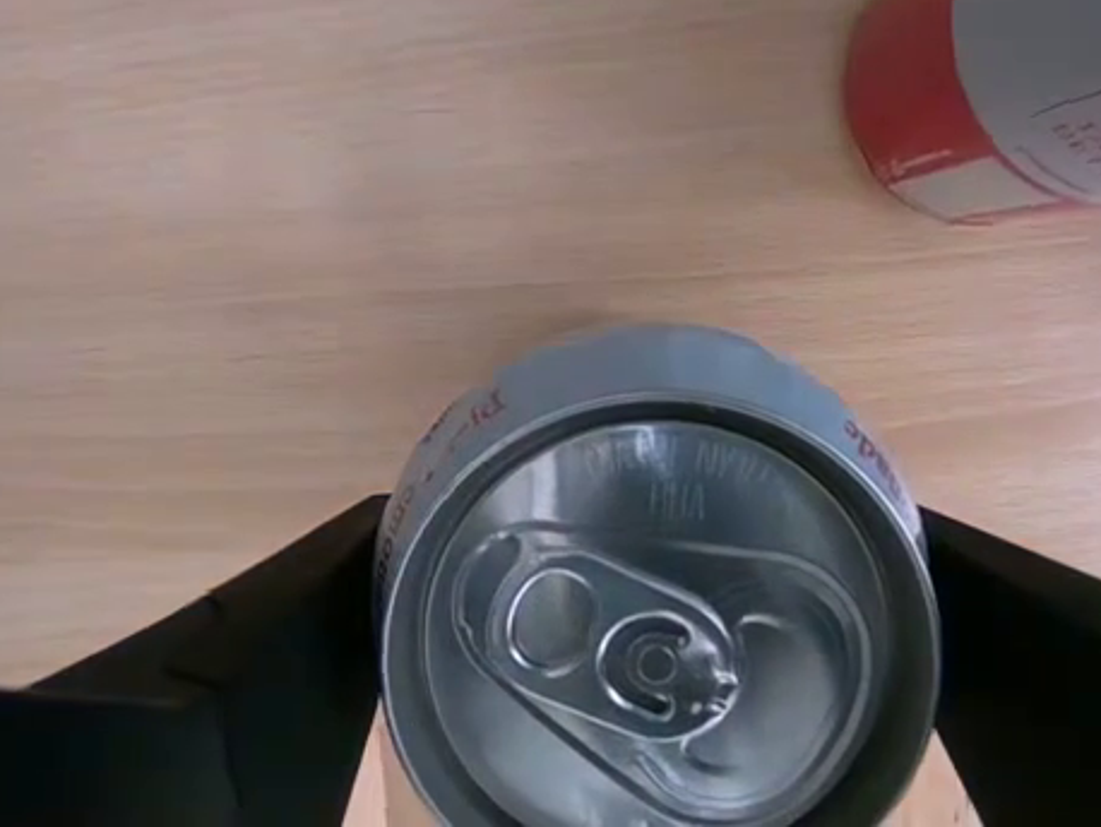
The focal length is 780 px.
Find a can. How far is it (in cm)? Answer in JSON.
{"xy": [657, 611], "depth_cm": 7.9}
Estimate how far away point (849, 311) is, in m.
0.200
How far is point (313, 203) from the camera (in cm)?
18.9
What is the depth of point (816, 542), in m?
0.081
